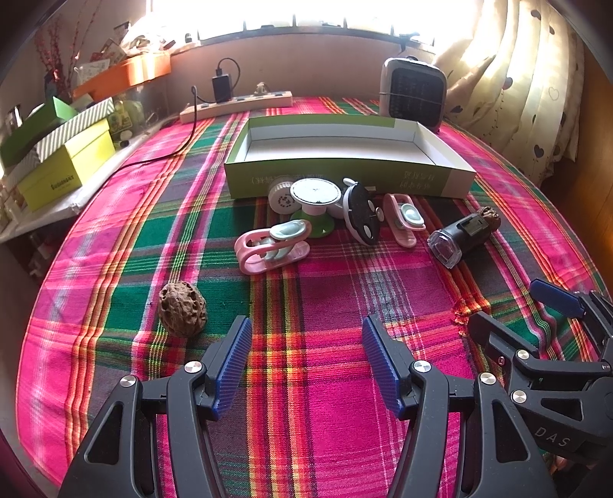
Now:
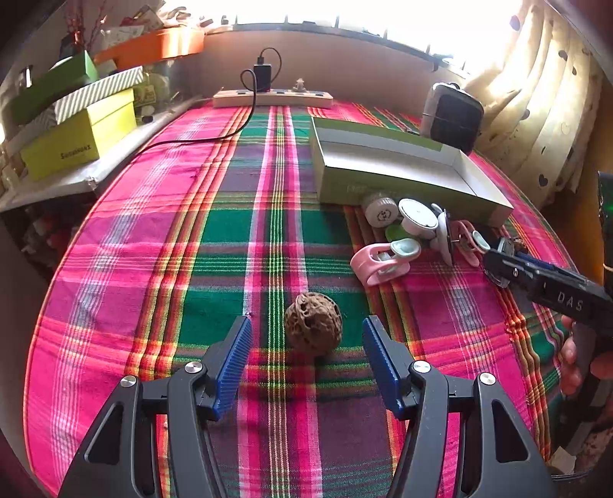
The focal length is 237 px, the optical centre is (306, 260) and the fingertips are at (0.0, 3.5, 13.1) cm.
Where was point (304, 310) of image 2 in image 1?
[164, 295]
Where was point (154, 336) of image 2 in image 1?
[92, 323]
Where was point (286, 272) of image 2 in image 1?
[184, 266]
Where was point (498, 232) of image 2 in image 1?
[463, 204]
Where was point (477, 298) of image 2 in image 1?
[409, 282]
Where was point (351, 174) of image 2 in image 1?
[255, 165]
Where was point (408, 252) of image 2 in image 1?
[290, 233]
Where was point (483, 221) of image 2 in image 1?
[437, 192]
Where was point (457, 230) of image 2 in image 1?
[387, 204]
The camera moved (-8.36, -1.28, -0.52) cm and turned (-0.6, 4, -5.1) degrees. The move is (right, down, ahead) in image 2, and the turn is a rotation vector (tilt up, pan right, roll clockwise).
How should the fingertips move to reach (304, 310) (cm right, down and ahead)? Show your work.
Match in image 1: (164, 295)
Lens distortion: too large to triangulate
Depth by eye ≈ 10.9 cm
Right of the camera = (x - centre x) * depth / focal length = (304 - 306) * 10.9 / 237 = -0.1 cm
Down from the camera = (y - centre y) * depth / focal length = (310 - 260) * 10.9 / 237 = 2.3 cm
From the fingertips = (right, down, depth) - fingertips = (-0.1, 2.3, 10.9) - (0.0, 3.5, 13.1) = (-0.1, -1.2, -2.2) cm
Between the fingers? maybe
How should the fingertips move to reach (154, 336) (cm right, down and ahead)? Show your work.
Match in image 1: (92, 323)
Lens distortion: too large to triangulate
Depth by eye ≈ 11.1 cm
Right of the camera ≈ -8.8 cm
Down from the camera ≈ 4.4 cm
From the fingertips = (right, down, depth) - fingertips = (-8.8, 4.4, 11.1) - (0.0, 3.5, 13.1) = (-8.8, 0.9, -2.0) cm
Between the fingers? no
